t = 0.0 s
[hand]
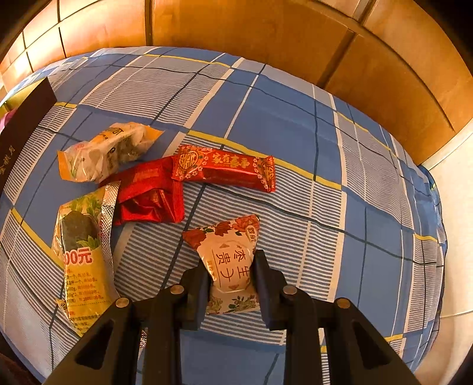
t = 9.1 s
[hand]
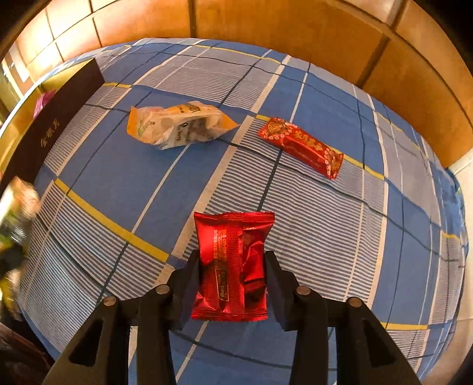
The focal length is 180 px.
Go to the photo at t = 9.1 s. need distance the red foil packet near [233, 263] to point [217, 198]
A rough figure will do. 2 inches
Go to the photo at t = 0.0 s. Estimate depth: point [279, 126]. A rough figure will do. 7 inches
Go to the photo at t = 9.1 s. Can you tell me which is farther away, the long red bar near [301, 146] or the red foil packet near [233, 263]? the long red bar
